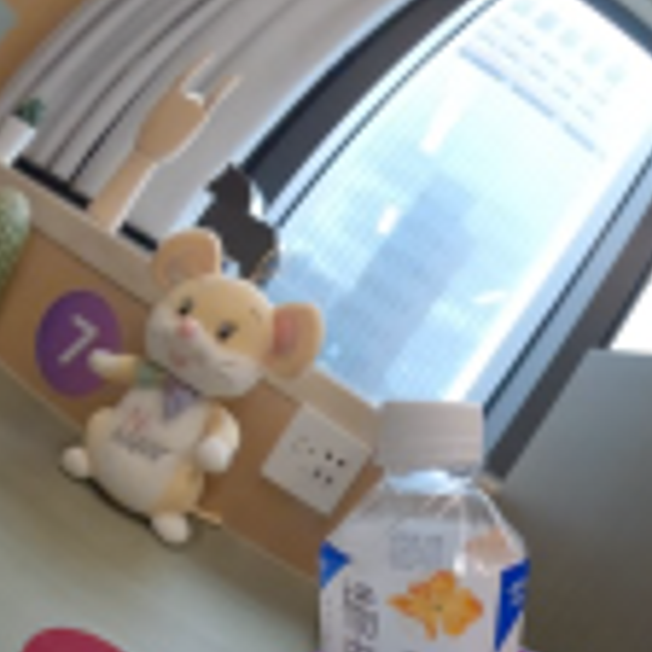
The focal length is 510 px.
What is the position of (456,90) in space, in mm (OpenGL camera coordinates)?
(308, 642, -1213)

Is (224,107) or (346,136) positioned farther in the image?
(346,136)

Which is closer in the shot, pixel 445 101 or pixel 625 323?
pixel 625 323

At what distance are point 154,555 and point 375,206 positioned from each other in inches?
38.56

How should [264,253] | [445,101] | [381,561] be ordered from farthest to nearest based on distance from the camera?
1. [445,101]
2. [264,253]
3. [381,561]

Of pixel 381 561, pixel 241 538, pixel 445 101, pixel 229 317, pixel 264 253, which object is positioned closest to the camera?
pixel 381 561

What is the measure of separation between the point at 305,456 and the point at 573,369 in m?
0.80

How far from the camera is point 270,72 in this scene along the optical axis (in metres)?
0.90

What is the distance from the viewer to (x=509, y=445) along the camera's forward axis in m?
1.06

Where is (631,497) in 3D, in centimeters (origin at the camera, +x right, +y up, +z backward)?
(22.5, -11.9, -31.2)

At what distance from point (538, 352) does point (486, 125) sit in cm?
60.9

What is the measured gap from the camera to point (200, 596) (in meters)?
0.38

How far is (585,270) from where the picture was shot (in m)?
1.19

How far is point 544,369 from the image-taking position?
1072 mm

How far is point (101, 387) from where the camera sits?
535mm

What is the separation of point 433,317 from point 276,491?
0.78 metres

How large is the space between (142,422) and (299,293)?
785mm

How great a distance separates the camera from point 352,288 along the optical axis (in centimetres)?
120.1

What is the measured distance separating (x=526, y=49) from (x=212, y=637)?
1.52 metres

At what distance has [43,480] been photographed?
0.39 meters

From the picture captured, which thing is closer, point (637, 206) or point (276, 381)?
point (276, 381)

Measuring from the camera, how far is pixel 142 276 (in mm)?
538

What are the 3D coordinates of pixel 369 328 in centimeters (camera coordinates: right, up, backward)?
(10.1, -0.5, -120.3)
